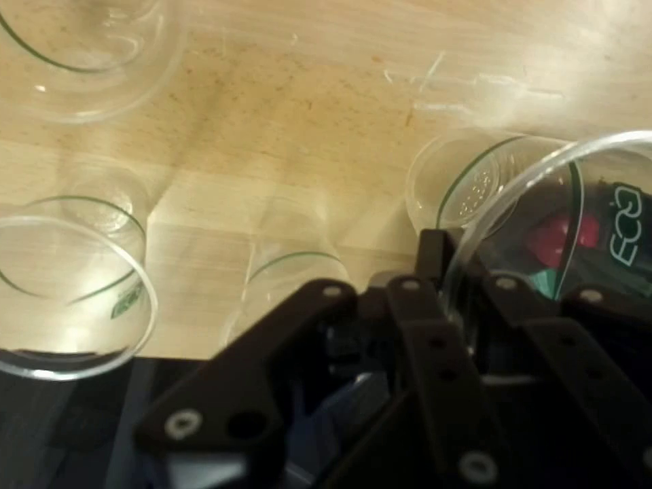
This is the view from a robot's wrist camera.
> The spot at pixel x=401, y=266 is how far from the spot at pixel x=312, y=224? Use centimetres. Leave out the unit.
21.6
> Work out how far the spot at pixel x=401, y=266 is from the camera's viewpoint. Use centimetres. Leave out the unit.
14.0
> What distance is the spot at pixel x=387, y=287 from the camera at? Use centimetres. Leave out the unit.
12.7
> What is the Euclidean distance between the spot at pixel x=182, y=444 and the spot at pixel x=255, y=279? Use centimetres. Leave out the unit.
28.0
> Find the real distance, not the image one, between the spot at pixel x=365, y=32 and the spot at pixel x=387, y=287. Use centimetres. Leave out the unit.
21.9
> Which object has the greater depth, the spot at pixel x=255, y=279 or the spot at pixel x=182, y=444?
spot at pixel x=255, y=279
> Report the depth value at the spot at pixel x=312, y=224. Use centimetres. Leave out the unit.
35.2
